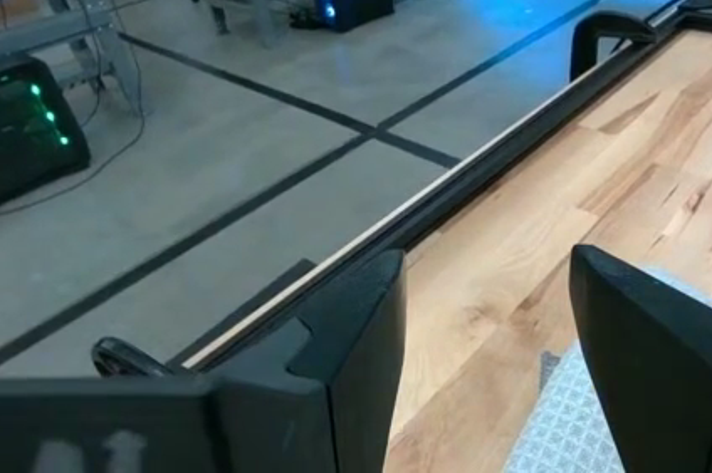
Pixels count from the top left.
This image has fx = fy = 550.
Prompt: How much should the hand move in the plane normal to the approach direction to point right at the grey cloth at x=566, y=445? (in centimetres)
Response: right by 4.7 centimetres, then down by 13.8 centimetres

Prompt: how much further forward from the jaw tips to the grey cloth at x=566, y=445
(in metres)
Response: around 0.087 metres

